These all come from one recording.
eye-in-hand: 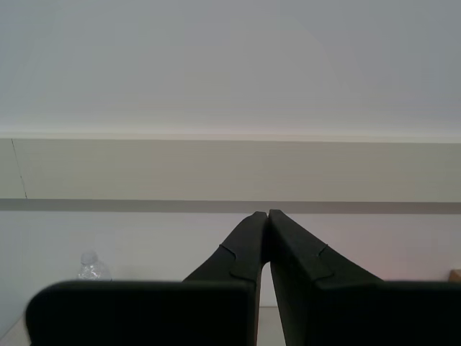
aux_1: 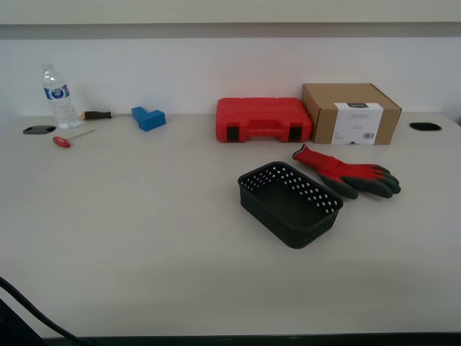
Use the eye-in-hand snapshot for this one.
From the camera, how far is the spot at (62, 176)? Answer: 17.7 in
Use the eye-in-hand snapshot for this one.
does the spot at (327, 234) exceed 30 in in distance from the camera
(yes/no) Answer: no
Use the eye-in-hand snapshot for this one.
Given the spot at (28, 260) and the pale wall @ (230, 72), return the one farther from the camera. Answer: the spot at (28, 260)
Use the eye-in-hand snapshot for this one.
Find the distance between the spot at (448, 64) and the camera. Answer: 16.7 in
